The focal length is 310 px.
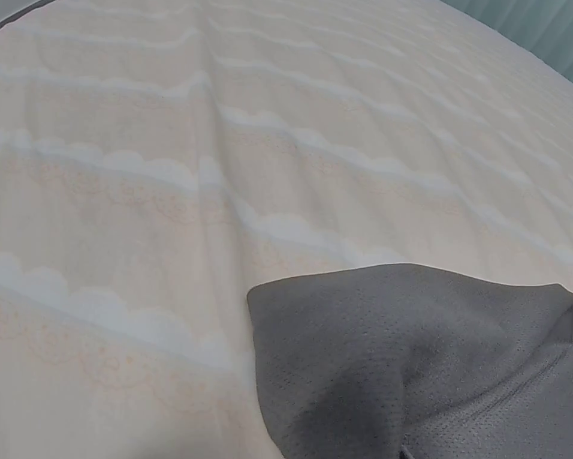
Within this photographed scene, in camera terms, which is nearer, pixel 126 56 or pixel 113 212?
pixel 113 212

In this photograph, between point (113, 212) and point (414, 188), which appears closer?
point (113, 212)

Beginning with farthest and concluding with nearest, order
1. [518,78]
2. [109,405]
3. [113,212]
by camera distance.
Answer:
[518,78], [113,212], [109,405]

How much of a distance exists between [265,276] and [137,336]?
0.058 meters

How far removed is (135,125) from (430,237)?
19.0 centimetres

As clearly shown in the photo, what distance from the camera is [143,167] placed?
0.167 m

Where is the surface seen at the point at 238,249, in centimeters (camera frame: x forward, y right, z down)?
(14.4, -2.2, 0.9)

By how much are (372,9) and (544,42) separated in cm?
125.8

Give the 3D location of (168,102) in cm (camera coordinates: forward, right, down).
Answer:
(20.6, -8.0, -8.5)

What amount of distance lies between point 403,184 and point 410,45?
1.026ft

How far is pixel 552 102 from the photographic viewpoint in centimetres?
48.1

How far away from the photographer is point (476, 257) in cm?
16.7

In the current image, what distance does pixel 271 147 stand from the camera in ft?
0.627

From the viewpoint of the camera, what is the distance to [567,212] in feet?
0.765

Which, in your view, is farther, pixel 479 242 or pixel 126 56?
pixel 126 56

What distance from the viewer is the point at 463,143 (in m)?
0.249

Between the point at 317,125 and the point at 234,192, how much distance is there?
86mm

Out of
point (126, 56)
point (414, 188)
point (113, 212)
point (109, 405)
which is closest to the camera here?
point (109, 405)

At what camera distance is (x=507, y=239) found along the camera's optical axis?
185mm

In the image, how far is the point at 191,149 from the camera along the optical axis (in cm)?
18.0

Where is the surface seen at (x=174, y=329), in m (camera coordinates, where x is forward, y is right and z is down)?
(0.116, -0.044, 0.037)

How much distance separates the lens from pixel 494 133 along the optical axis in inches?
11.13

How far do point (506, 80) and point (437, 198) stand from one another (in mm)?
451
